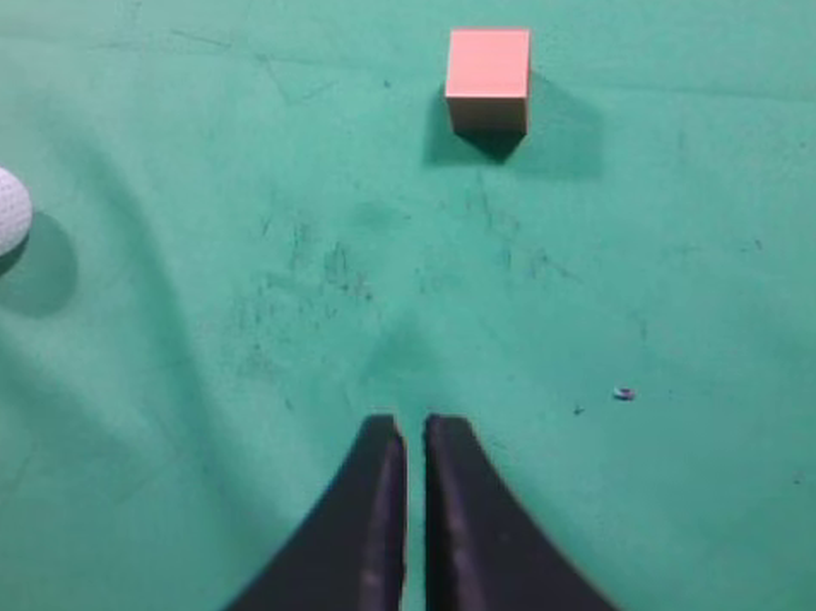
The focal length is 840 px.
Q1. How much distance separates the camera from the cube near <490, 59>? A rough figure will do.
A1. about 32 centimeters

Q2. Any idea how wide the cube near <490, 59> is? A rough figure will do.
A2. about 3 centimeters

